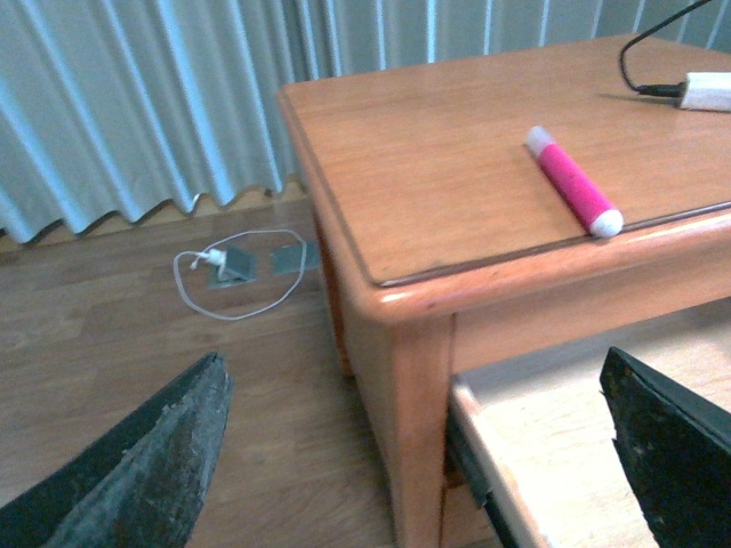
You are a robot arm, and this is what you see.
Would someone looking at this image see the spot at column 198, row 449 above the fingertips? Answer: no
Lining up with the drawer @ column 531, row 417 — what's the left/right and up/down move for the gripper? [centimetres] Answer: right 13.2 / down 22.7
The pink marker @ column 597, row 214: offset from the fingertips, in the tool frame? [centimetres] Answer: right 11.5 / down 2.4 / forward 14.9
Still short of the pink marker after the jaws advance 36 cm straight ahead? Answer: no
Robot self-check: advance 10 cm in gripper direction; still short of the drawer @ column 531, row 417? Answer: yes
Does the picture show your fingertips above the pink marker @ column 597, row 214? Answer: no
